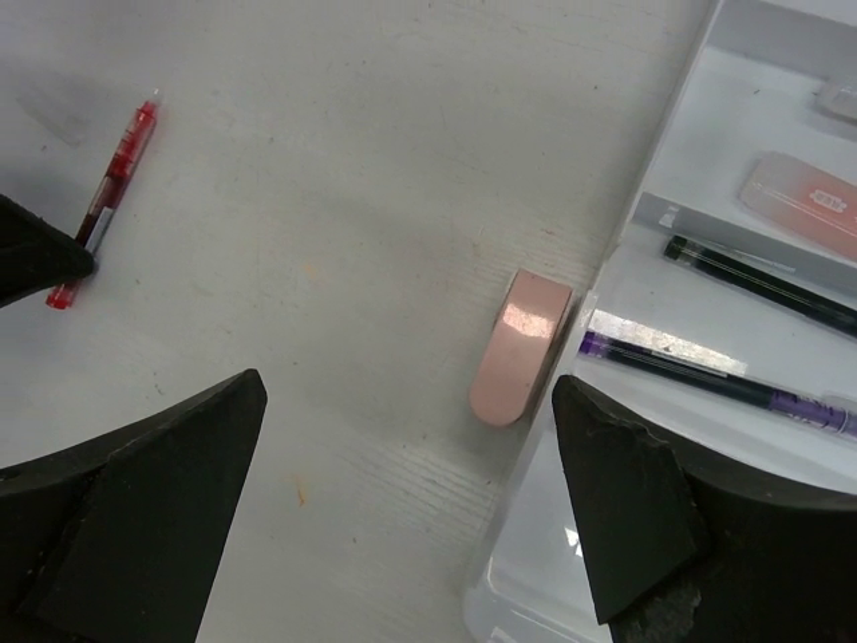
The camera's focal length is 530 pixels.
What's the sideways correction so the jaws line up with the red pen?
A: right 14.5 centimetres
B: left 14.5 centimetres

B

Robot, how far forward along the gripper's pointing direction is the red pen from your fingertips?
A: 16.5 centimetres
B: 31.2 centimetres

A

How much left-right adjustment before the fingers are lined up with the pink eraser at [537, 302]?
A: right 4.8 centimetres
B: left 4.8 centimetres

A

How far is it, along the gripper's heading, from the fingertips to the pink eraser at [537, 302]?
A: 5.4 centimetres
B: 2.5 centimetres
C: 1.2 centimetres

A

